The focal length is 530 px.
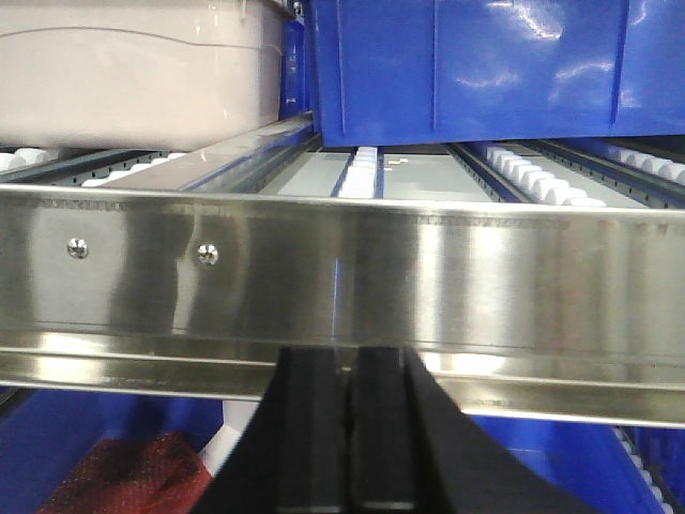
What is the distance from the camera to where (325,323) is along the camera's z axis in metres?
0.230

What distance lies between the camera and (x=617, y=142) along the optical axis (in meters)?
0.652

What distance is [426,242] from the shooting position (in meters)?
0.216

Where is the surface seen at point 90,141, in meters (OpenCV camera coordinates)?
(-0.233, -0.093, 0.499)

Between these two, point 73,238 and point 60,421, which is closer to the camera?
point 73,238

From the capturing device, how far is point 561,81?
0.560 m

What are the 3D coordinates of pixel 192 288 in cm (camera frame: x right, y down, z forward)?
(-6.4, 2.1, 23.0)

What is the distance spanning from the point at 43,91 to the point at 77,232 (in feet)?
1.069

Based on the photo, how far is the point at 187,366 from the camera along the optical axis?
0.254 m

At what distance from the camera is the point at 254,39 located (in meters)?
0.478

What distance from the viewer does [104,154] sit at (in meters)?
0.584

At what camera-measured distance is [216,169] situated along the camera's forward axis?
279 millimetres

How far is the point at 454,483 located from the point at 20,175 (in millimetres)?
502

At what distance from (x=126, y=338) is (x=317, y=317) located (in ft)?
0.291

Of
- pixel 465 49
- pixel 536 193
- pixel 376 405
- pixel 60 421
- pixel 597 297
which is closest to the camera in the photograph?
pixel 376 405

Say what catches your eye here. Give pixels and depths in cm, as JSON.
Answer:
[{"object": "blue crate", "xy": [482, 71], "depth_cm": 56.2}]

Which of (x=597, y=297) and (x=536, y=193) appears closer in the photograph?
(x=597, y=297)

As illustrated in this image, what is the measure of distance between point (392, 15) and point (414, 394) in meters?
0.521
